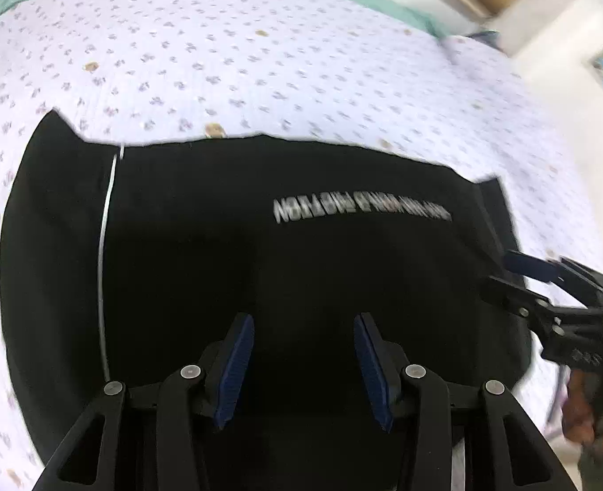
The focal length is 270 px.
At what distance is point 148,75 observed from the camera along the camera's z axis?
24.6 centimetres

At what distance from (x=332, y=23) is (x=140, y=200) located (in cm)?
48.9

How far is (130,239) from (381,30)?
25.35 inches

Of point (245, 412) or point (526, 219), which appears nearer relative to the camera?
point (245, 412)

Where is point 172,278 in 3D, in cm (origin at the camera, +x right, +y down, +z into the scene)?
(-8.7, 2.2, 17.1)

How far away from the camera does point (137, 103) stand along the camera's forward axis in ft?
0.761

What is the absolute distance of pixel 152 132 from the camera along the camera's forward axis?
0.230m

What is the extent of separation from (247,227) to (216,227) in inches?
0.87

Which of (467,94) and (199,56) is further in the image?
(467,94)

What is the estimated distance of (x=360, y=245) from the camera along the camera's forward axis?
0.202m

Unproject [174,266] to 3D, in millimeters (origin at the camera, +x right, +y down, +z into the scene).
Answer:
(-87, 14, 175)

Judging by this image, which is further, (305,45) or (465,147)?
(465,147)

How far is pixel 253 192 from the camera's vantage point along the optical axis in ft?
0.680

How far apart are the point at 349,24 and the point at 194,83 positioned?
38.2cm

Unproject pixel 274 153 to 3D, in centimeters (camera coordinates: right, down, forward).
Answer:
(-2.3, -8.1, 23.4)

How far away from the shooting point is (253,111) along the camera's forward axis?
0.932 ft

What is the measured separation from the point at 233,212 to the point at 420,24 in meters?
0.816

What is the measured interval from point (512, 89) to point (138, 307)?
3.080 feet

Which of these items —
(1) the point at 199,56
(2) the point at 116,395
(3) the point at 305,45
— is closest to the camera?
(2) the point at 116,395

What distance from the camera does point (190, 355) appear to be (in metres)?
0.154

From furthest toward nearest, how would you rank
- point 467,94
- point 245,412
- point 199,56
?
1. point 467,94
2. point 199,56
3. point 245,412

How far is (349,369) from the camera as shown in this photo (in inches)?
6.33

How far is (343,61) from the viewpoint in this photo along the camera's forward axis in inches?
15.16
